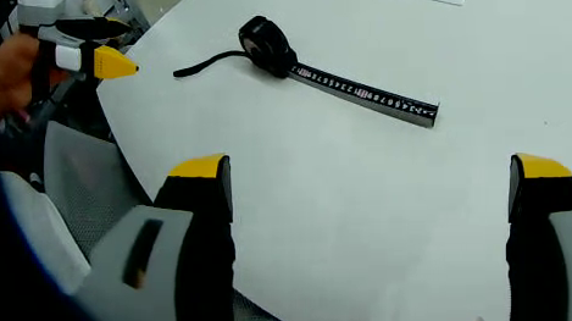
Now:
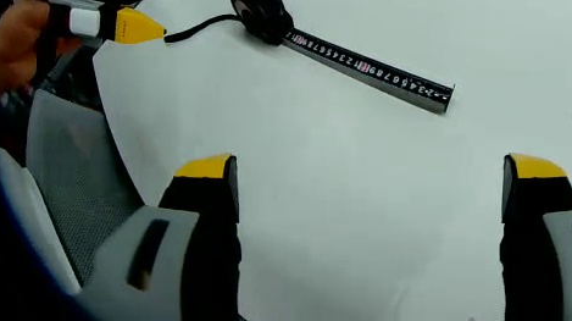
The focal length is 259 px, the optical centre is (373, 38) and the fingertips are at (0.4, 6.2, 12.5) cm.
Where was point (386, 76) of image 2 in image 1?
[381, 99]
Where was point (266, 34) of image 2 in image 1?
[273, 69]
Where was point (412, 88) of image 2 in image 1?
[404, 108]
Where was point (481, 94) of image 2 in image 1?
[463, 109]
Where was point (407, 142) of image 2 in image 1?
[403, 153]
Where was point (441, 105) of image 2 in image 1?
[429, 120]
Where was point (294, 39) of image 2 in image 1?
[299, 72]
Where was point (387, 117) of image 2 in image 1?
[381, 135]
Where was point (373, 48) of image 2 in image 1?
[367, 74]
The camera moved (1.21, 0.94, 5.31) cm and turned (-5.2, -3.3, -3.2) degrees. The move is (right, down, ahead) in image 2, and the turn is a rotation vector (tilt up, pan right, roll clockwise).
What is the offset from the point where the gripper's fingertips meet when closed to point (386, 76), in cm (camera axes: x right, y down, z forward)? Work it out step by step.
In image 1: (381, 99)
Lens distortion: small
With the camera's turn undone = (381, 99) rotated by (5.2, 3.3, 3.2) degrees = (393, 76)
Parallax in x = 393 - 386 = 7 px, too small to triangulate
Depth by eye ≈ 27.5 cm
Right of the camera = (x - centre x) * depth / focal length = (386 - 373) * 27.5 / 259 = 1.4 cm
Down from the camera = (y - centre y) * depth / focal length = (76 - 38) * 27.5 / 259 = 4.0 cm
Offset = (right, down, depth) - fingertips = (1.4, 4.0, 27.5) - (0.4, 6.2, 12.5) = (1.0, -2.2, 15.0) cm
Between the fingers? no
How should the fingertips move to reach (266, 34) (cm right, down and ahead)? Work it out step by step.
In image 1: (273, 69)
Lens distortion: small
With the camera's turn undone = (273, 69) rotated by (5.2, 3.3, 3.2) degrees = (289, 40)
Parallax in x = 289 - 266 = 23 px
Pixels from centre = 289 - 373 = -84 px
Depth = (focal length * move right - pixels from centre * move ahead) / parallax = (259 * 1.21 - (-84) * 5.31) / 23 = (313.39 - (-446.04)) / 23 = 759.43 / 23 = 33.0 cm
Right of the camera ≈ -14.5 cm
Down from the camera ≈ -0.5 cm
Offset = (right, down, depth) - fingertips = (-14.5, -0.5, 33.0) - (0.4, 6.2, 12.5) = (-14.9, -6.7, 20.5) cm
Between the fingers? no
